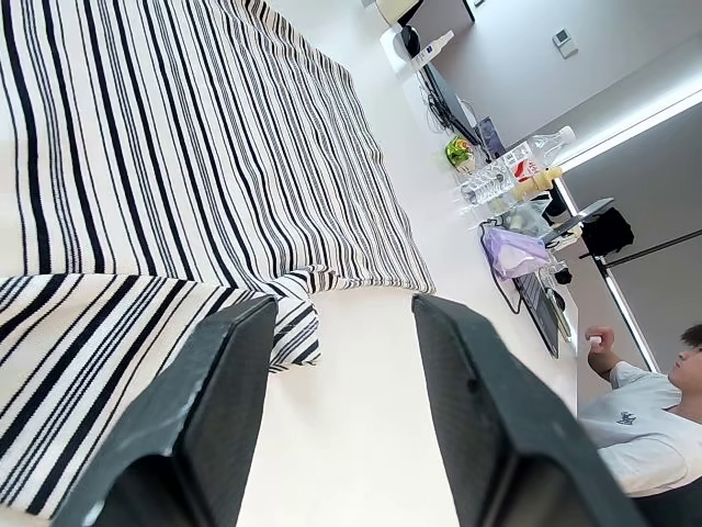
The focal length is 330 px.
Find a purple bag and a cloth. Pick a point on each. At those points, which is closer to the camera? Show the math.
Purple bag: at (516, 255), depth ≈ 66.5 cm
Cloth: at (191, 156), depth ≈ 19.2 cm
Compare the depths: 19.2 < 66.5
Closer to the camera: cloth
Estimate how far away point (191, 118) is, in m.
0.204
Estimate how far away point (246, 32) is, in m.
0.299
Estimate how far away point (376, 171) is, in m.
0.396
